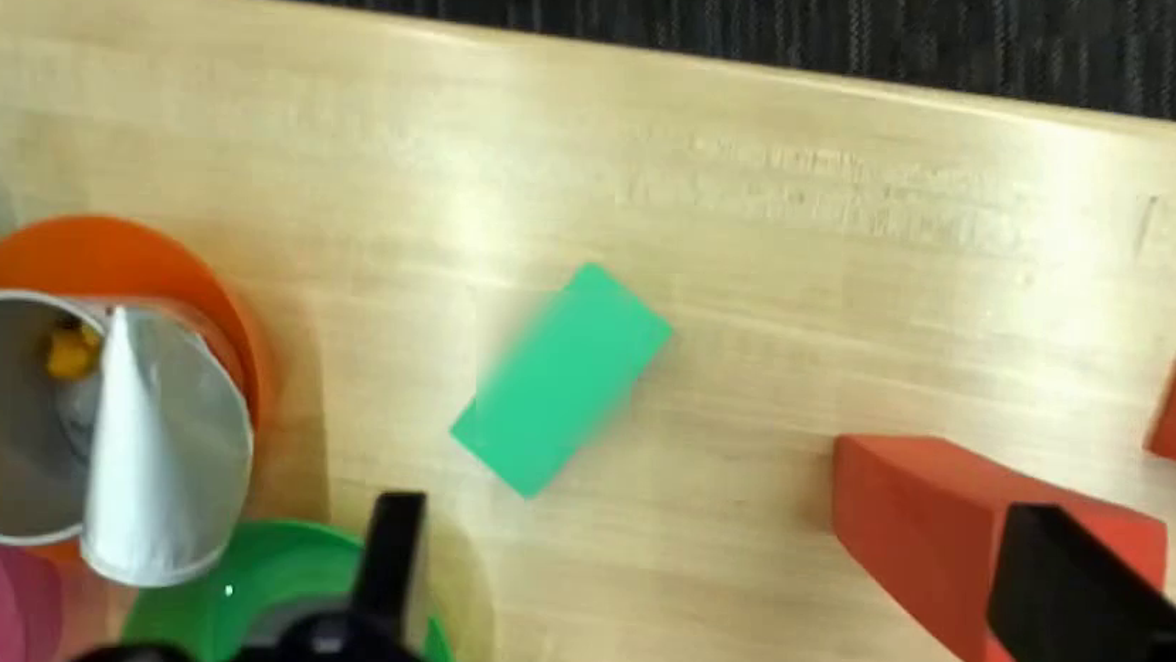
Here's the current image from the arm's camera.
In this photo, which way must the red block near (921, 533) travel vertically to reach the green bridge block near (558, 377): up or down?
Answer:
up
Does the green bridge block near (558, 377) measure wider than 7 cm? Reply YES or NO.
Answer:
NO
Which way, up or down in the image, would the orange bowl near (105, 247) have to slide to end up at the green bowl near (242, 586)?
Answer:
down
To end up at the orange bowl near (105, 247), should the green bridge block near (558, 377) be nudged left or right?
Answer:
left
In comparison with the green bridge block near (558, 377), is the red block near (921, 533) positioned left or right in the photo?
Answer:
right
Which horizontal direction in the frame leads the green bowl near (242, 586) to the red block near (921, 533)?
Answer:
right
